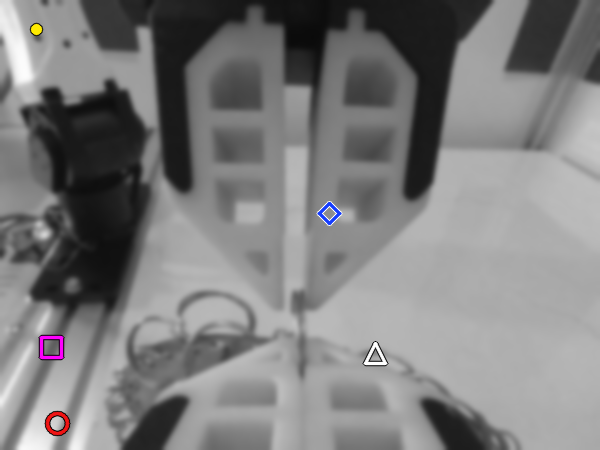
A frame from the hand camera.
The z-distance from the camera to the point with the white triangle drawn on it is 290 millimeters.
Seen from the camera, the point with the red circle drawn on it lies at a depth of 230 millimeters.
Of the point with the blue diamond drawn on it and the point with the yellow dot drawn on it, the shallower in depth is the point with the blue diamond drawn on it.
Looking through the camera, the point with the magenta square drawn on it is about 275 millimeters away.
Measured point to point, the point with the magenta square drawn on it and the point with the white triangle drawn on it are 248 millimeters apart.
